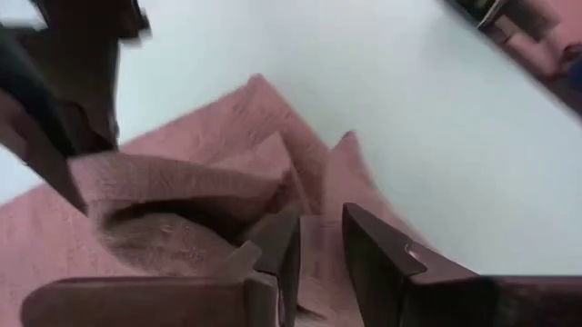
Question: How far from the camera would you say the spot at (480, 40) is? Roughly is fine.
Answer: 26 cm

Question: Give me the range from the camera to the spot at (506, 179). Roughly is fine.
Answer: 22 cm

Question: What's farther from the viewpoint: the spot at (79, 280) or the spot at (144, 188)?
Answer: The spot at (144, 188)

